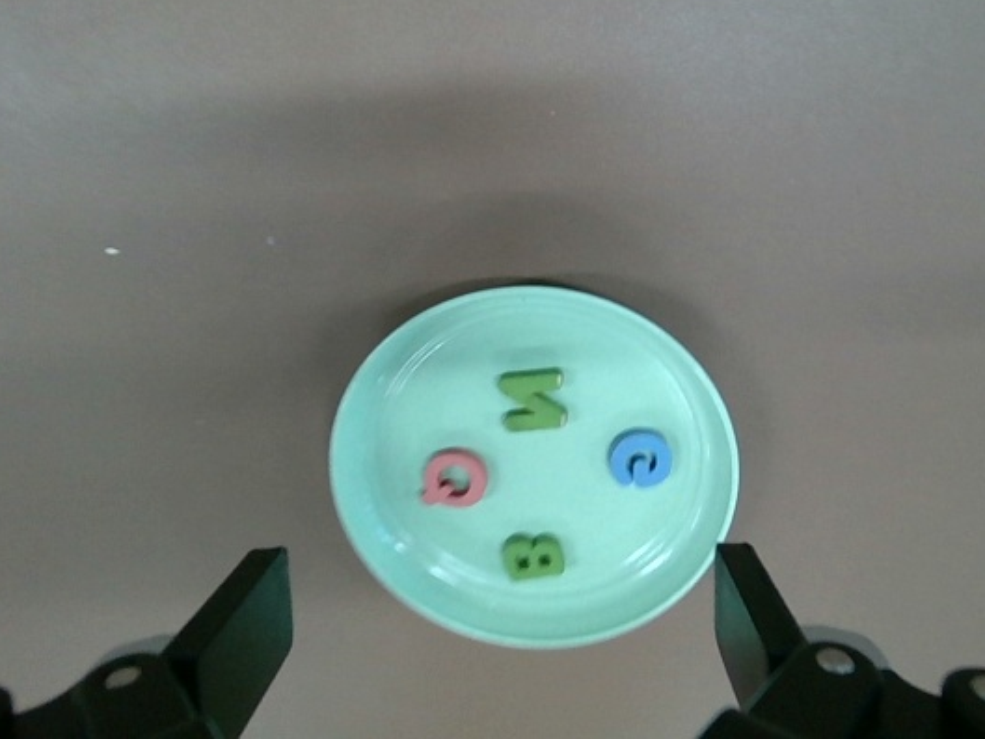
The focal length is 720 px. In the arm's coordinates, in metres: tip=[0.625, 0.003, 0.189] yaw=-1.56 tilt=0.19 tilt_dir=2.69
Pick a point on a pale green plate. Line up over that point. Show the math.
Pale green plate: at (414, 404)
Spot straight below the gripper: (555, 312)
Offset right in the image ≈ -0.073 m
Offset up in the image ≈ -0.051 m
Image right, in the arm's axes = (cos(yaw), sin(yaw)) = (cos(-1.56), sin(-1.56)) = (0.011, -1.000)
Image up, in the arm's axes = (-sin(yaw), cos(yaw)) = (1.000, 0.011)
Move = offset right · image right + offset up · image up = -0.073 · (0.011, -1.000) + (-0.051) · (1.000, 0.011) = (-0.052, 0.072) m
Goal = tip + move = (0.625, 0.003) + (-0.052, 0.072) = (0.573, 0.075) m
Length of the move = √((-0.052)² + 0.072²) = 0.089 m
Lined up before moving (within 0.02 m)? 0.089 ≥ 0.02, so no
